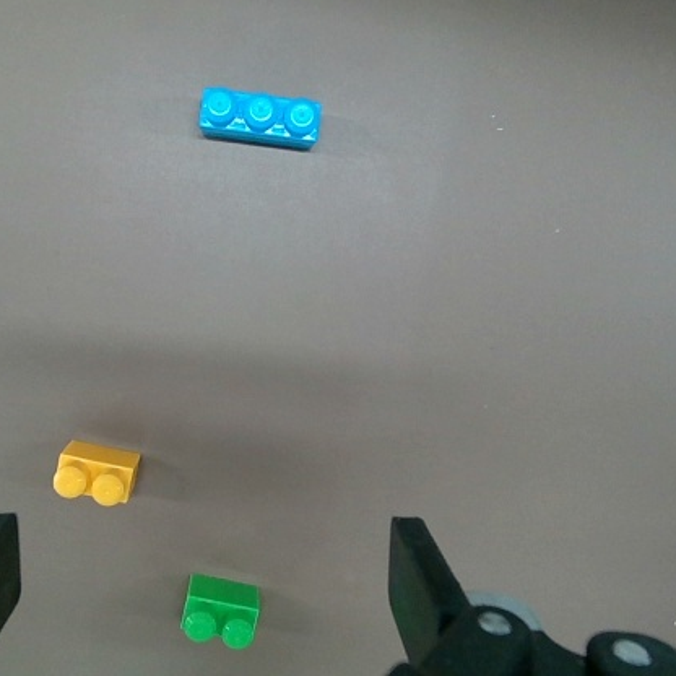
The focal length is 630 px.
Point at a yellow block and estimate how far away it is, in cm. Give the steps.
Pixel: (98, 475)
Endpoints: (58, 465), (135, 482)
Apparent span = sqrt((135 - 58)**2 + (482 - 465)**2) = 79 px
Actual span ~ 6.4 cm
Distance = focal length * actual span / apparent span = 630 * 6.4 / 79 = 51.0 cm
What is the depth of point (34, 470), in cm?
55.9
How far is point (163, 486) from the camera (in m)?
0.562
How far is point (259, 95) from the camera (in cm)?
48.7
